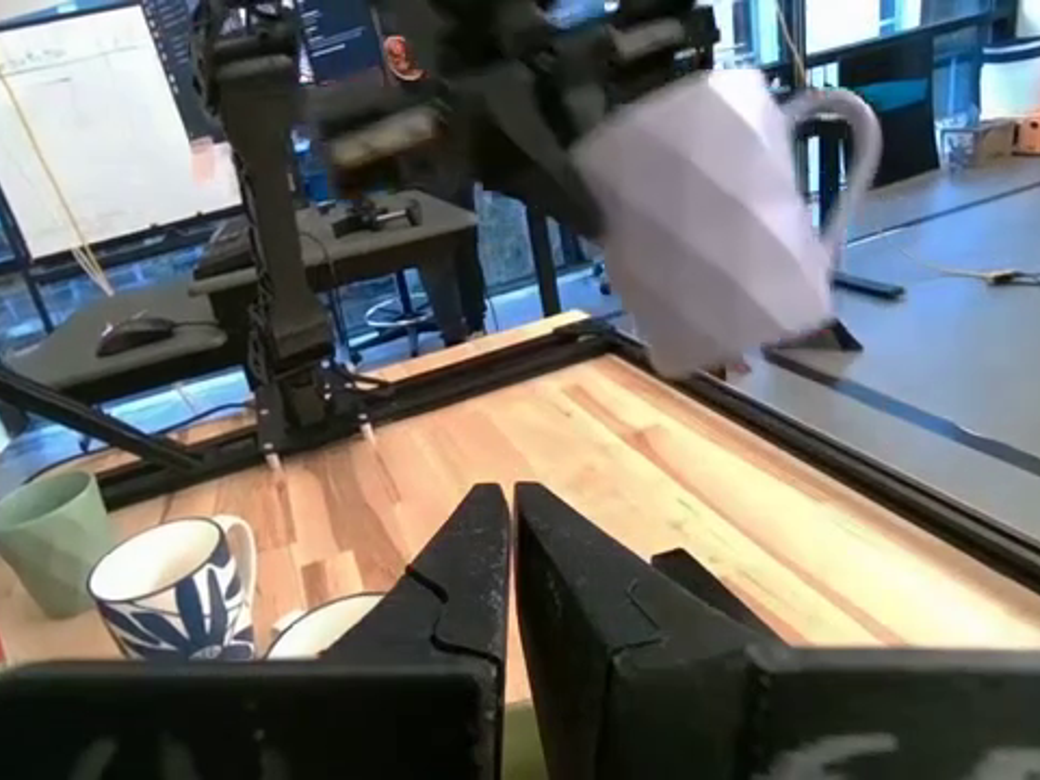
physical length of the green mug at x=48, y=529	120 mm
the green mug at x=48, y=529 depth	551 mm
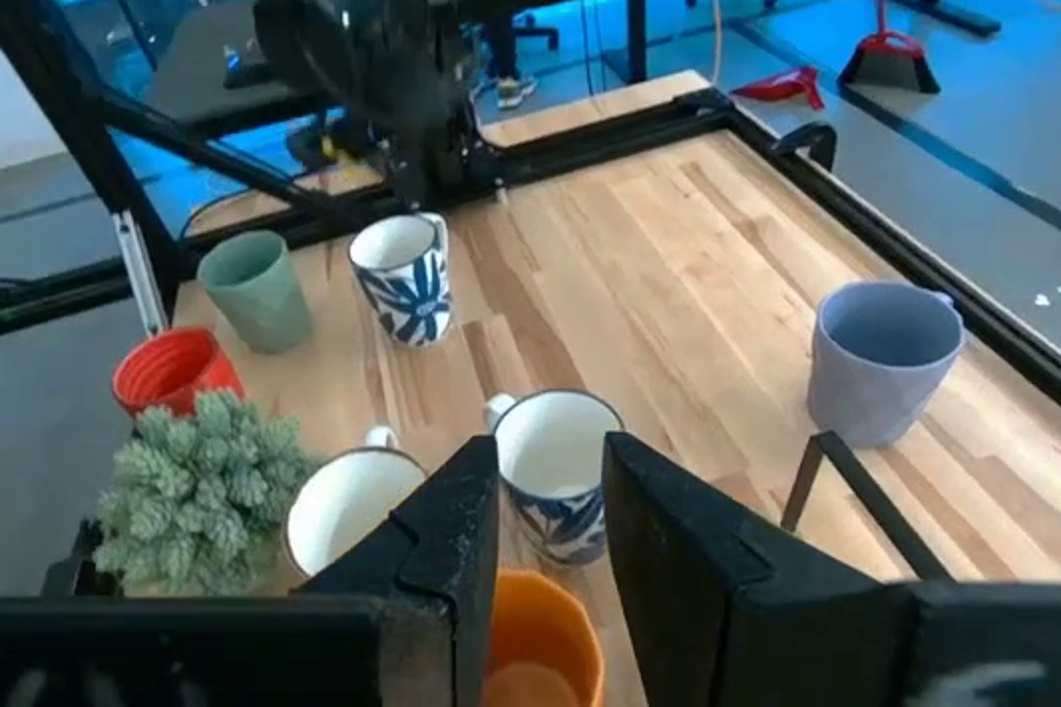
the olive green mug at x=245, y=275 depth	663 mm
